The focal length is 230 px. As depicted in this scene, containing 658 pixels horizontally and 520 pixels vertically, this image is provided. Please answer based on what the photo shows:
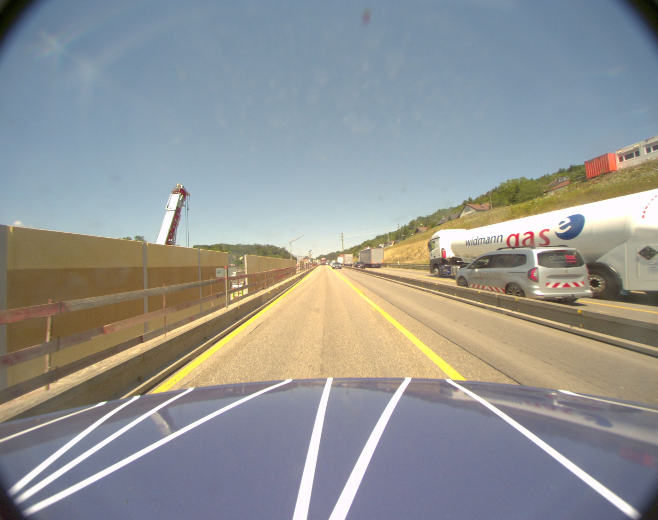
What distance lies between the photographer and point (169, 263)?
518 inches

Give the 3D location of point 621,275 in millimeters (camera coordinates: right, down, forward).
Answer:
(8764, 402, 6957)

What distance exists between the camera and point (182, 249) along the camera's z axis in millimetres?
14430

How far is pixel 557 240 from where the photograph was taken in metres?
8.90

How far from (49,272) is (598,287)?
1603 cm

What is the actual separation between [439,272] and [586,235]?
10.4 metres

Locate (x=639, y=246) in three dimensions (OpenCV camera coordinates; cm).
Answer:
(889, -45, 664)

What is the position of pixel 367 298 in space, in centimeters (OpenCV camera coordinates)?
(163, 156, 1000)

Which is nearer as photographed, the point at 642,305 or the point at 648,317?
the point at 648,317

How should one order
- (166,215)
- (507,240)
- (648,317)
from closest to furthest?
(648,317) → (507,240) → (166,215)

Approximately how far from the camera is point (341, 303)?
9.13m

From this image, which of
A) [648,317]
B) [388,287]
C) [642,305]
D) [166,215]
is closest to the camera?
[648,317]

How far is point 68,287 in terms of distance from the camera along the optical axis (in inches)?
313

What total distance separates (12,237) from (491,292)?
15.2m

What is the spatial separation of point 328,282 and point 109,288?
12.1m

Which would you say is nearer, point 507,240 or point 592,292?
point 592,292

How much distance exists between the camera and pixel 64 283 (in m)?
7.85

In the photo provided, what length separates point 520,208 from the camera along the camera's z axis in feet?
101

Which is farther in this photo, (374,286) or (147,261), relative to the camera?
(374,286)

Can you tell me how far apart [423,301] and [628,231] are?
20.0ft

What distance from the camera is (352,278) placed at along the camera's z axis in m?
21.0

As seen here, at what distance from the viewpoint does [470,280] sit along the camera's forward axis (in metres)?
9.40

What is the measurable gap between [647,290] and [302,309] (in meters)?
10.1
